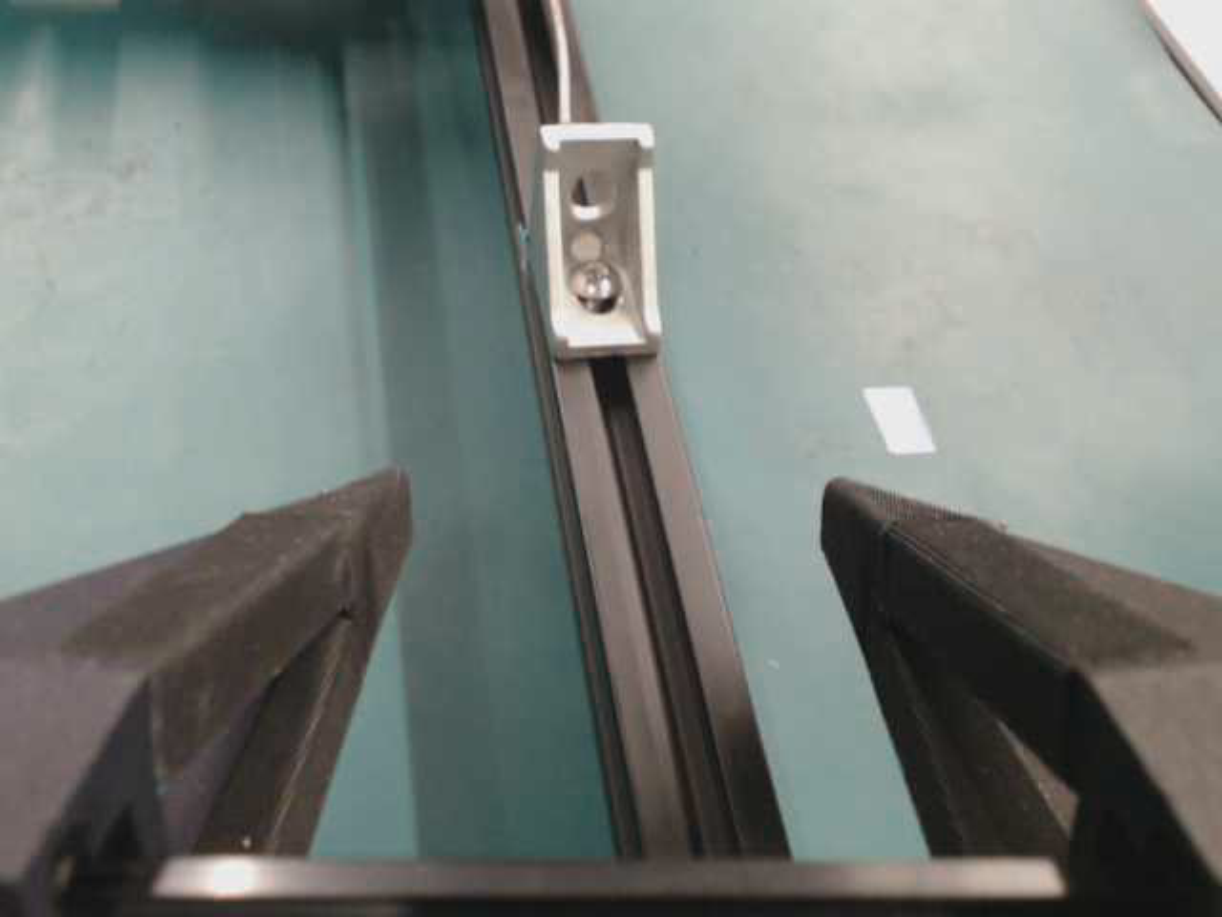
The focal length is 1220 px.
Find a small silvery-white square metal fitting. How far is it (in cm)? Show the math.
Pixel: (592, 220)
Edge pixels: (589, 125), (598, 354)
Span in the image = √((598 - 589)² + (354 - 125)²) = 229 px
Physical span ≈ 3.8 cm
Depth = focal length · physical span / span in the image = 1220 · 3.8 / 229 = 20.2 cm
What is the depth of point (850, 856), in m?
0.191
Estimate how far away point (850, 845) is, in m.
0.193
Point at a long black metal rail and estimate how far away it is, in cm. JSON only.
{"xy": [684, 765], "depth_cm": 16.2}
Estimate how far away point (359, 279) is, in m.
0.260
